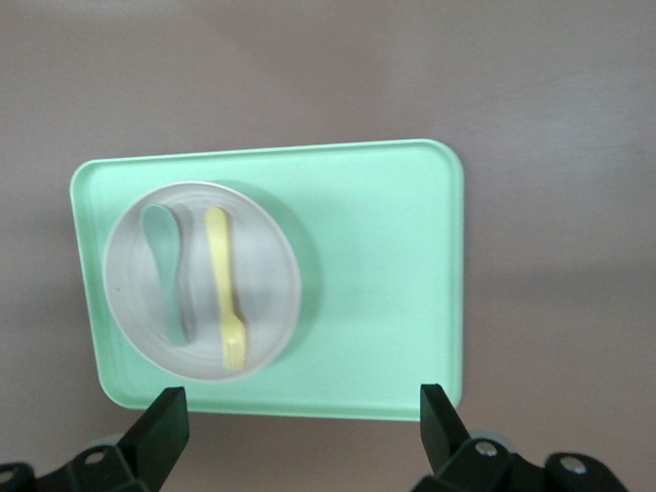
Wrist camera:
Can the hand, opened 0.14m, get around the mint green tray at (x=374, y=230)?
No
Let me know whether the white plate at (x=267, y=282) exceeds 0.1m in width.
Yes
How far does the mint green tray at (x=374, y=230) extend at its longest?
0.379m
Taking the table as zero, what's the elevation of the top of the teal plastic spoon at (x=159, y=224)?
0.020m
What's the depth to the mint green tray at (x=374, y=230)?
0.366m
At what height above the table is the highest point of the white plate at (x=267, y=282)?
0.019m
